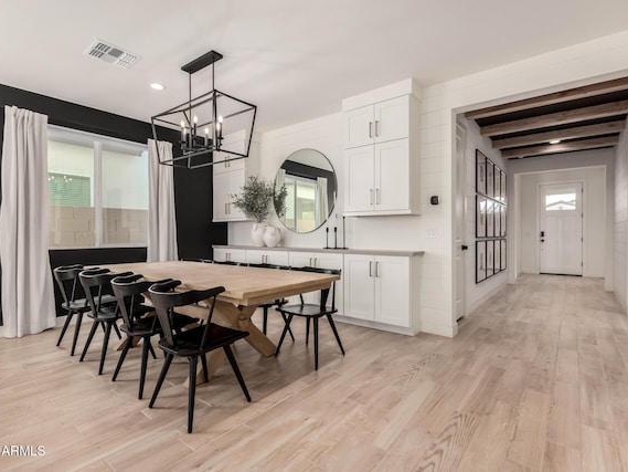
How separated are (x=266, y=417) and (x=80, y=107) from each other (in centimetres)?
450

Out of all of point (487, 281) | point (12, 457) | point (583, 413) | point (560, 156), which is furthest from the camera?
point (560, 156)

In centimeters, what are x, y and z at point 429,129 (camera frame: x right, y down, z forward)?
(130, -119, 378)

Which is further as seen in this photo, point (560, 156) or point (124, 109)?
point (560, 156)

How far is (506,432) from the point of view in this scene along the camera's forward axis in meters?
1.88

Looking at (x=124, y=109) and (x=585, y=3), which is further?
(x=124, y=109)

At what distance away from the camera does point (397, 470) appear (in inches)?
63.2

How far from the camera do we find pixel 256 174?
5.70m

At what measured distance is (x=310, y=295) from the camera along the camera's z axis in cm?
452

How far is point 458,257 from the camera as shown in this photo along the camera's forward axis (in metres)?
4.19

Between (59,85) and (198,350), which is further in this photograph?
(59,85)

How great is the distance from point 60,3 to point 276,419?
10.6 ft

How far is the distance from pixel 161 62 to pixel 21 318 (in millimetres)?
3124

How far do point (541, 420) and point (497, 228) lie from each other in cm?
483

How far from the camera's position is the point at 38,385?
2.54 meters

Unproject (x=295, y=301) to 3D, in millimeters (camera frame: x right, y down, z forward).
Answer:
(-265, 933, 4857)

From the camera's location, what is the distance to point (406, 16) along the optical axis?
2.57 metres

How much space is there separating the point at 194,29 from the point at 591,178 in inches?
352

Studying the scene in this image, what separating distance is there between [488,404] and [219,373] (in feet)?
6.47

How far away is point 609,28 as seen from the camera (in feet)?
8.72

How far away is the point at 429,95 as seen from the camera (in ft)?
12.4

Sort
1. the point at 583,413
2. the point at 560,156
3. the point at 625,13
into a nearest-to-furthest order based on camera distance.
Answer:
the point at 583,413, the point at 625,13, the point at 560,156

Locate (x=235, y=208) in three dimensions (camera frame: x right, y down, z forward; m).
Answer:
(-1.30, -0.46, 5.67)
